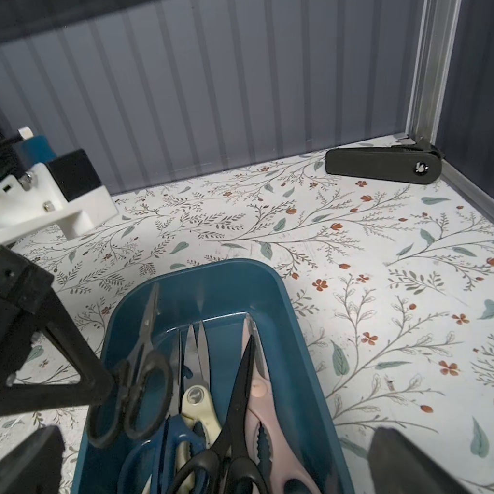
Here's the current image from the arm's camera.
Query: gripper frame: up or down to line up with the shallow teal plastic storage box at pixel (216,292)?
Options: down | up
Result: down
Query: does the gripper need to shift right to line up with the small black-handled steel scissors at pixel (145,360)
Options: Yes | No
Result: No
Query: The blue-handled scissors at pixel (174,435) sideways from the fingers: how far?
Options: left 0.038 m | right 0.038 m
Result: left 0.038 m
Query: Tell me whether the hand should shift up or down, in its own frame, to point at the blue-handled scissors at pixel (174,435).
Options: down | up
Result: down
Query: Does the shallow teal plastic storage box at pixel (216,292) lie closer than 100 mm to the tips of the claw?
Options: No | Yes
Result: No
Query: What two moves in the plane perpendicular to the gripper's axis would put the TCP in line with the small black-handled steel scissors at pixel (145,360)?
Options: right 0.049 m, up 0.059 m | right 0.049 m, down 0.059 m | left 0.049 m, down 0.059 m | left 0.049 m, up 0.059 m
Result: left 0.049 m, down 0.059 m
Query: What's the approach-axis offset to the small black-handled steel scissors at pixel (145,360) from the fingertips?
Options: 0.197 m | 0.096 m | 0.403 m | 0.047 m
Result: 0.096 m
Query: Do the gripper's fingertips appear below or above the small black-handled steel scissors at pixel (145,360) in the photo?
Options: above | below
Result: below
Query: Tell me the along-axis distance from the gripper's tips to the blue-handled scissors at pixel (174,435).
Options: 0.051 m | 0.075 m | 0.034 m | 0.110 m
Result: 0.110 m
